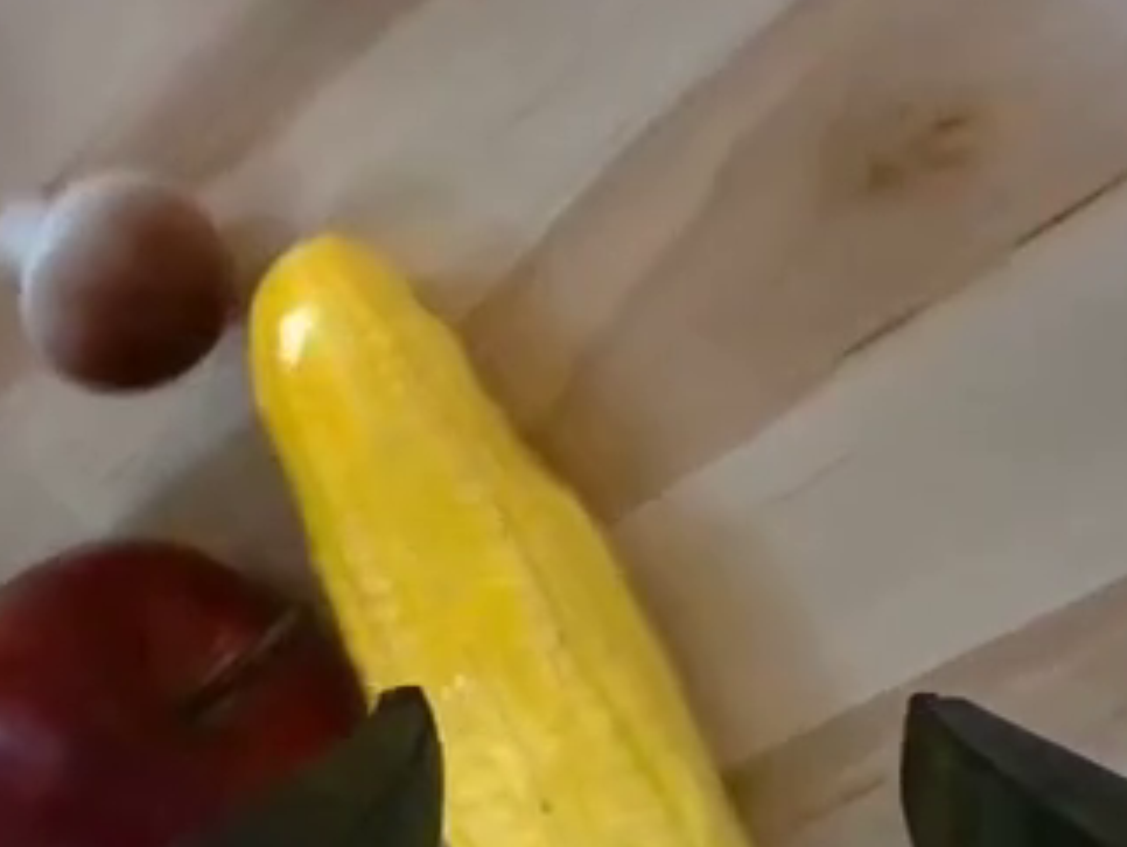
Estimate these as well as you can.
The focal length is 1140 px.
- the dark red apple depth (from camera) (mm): 145
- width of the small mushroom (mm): 28
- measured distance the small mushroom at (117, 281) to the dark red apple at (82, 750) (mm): 61
